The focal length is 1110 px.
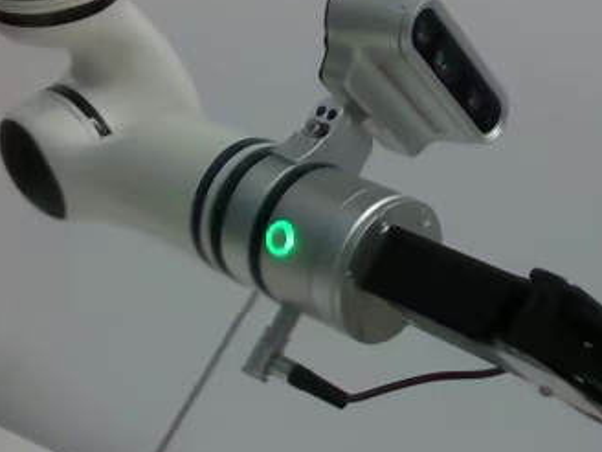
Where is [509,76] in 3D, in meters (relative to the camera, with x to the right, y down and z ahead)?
(0.148, -0.107, 0.790)

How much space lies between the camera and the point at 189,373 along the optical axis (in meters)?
0.778

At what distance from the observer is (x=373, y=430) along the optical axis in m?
0.805

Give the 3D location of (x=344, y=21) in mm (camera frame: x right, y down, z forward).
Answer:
(16, -76, 419)

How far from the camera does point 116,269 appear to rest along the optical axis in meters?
0.761

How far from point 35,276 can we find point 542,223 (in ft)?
1.173

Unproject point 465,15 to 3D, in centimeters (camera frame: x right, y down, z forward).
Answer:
(11.5, -14.7, 77.9)

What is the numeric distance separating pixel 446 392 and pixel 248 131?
24.0 cm

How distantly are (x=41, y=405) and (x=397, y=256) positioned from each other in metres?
0.439

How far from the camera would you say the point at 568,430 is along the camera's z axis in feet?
2.720

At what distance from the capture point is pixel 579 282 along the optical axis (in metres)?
0.817

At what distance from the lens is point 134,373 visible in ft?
2.528

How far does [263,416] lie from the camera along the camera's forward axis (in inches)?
31.12

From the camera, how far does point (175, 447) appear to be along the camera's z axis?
784 millimetres

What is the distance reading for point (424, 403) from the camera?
2.653 ft

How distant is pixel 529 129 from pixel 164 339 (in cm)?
29.9

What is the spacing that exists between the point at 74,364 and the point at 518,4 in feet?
1.298

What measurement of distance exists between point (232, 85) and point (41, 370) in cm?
23.0
